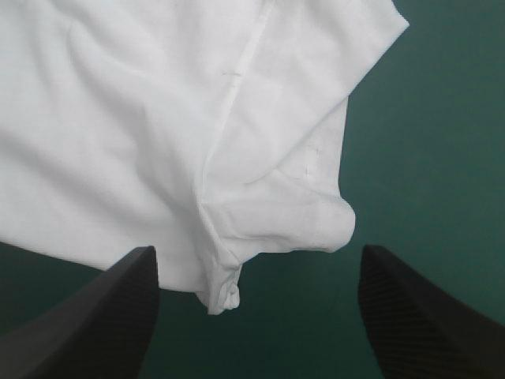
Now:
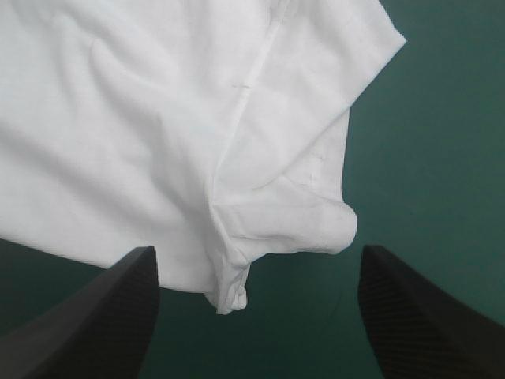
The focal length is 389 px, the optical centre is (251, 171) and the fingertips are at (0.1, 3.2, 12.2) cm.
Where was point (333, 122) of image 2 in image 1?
[330, 112]
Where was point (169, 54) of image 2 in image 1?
[153, 38]
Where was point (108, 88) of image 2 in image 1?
[89, 76]
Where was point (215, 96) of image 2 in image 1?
[204, 85]
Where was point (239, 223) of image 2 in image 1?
[230, 222]
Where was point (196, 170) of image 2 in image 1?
[184, 164]
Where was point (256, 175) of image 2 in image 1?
[248, 169]
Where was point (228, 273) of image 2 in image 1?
[219, 274]
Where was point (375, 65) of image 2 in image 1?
[376, 50]
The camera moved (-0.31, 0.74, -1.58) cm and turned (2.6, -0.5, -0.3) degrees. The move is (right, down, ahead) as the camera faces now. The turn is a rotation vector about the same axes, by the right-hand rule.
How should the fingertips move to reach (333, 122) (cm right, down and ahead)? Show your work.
In image 1: (330, 112)
Lens distortion: small
With the camera's turn undone = (330, 112) rotated by (-2.6, 0.5, 0.3) degrees = (333, 130)
Parallax in y = 130 - 122 = 8 px, too small to triangulate
Depth by eye ≈ 26.4 cm
Right of the camera = (x - centre x) × depth / focal length = (333 - 251) × 26.4 / 389 = 5.6 cm
Down from the camera = (y - centre y) × depth / focal length = (122 - 171) × 26.4 / 389 = -3.3 cm
From the fingertips = (right, down, depth) - fingertips = (5.6, -3.3, 26.4) - (0.1, 3.2, 12.2) = (5.5, -6.5, 14.2) cm
Between the fingers? no
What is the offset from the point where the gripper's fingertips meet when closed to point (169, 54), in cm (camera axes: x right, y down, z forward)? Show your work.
In image 1: (153, 38)
Lens distortion: small
With the camera's turn undone = (153, 38) rotated by (-2.6, 0.5, 0.3) degrees = (159, 57)
Parallax in x = 159 - 169 = -10 px
Pixels from centre = 159 - 251 = -92 px
Depth = (focal length × move right - pixels from centre × move ahead) / parallax = (389 × (-0.31) - (-92) × (-1.58)) / (-10) = (-120.59 - 145.36) / (-10) = -265.95 / (-10) = 26.6 cm
Right of the camera = (x - centre x) × depth / focal length = (169 - 251) × 26.6 / 389 = -5.6 cm
Down from the camera = (y - centre y) × depth / focal length = (54 - 171) × 26.6 / 389 = -8.0 cm
From the fingertips = (right, down, depth) - fingertips = (-5.6, -8.0, 26.6) - (0.1, 3.2, 12.2) = (-5.7, -11.2, 14.4) cm
Between the fingers? no
